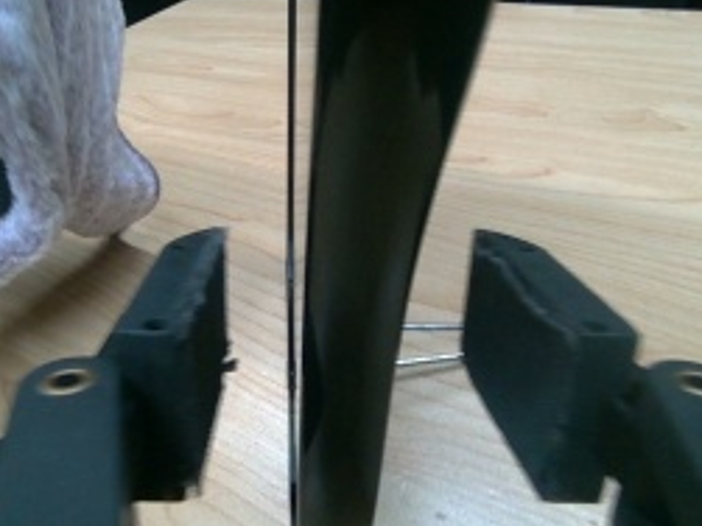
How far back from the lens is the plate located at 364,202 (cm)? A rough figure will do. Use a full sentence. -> The plate located at 364,202 has a depth from the camera of 8 cm.
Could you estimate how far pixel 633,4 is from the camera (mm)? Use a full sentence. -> The range from the camera to pixel 633,4 is 1498 mm.
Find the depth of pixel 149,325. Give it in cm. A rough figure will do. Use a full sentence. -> The camera is separated from pixel 149,325 by 7 cm.
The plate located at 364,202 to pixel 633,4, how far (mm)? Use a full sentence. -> The distance of the plate located at 364,202 from pixel 633,4 is about 1684 mm.
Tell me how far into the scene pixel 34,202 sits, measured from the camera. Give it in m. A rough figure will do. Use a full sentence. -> Seen from the camera, pixel 34,202 lies at a depth of 0.19 m.
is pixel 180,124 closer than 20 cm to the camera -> Nope
